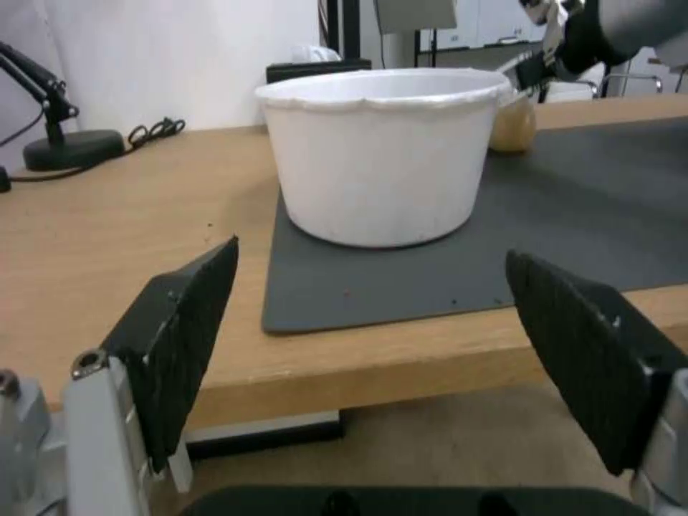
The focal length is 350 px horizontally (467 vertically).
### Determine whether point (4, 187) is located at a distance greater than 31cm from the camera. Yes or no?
yes

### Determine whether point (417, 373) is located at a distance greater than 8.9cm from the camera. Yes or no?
yes

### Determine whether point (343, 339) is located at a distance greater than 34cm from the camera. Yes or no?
no

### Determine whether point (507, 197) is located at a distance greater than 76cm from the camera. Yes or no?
no

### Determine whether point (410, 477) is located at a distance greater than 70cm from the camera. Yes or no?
yes

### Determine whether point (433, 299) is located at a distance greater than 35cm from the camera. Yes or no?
no

